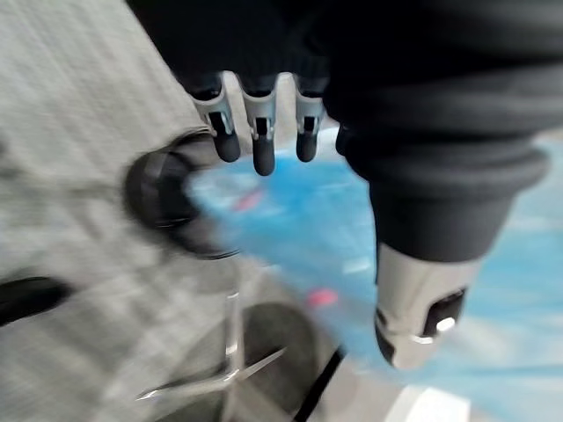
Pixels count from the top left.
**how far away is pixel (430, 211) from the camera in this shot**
2.1 in

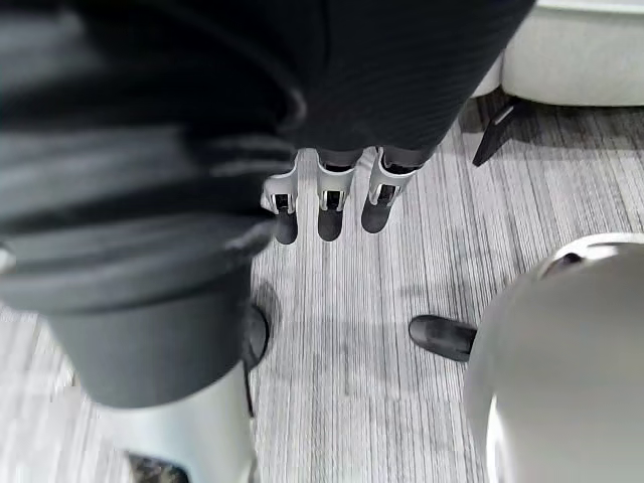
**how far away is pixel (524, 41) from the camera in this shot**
14.3 in

